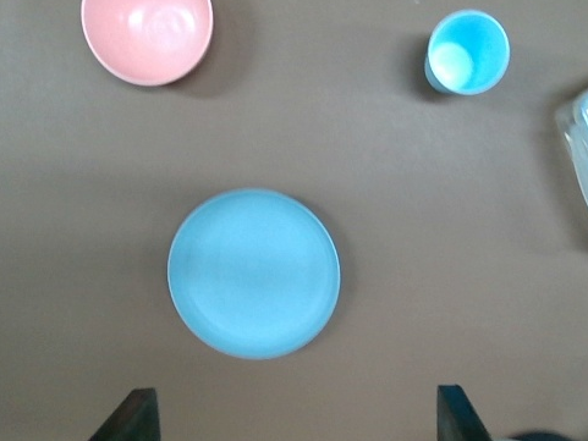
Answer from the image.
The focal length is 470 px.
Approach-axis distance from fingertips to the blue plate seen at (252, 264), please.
It's 39.9 centimeters.

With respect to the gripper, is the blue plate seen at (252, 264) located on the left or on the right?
Looks like left.

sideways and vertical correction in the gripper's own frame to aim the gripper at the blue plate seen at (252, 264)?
It's 7.9 centimeters to the left and 3.9 centimeters down in the gripper's frame.

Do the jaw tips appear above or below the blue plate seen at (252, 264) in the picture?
The jaw tips appear below the blue plate seen at (252, 264) in the picture.

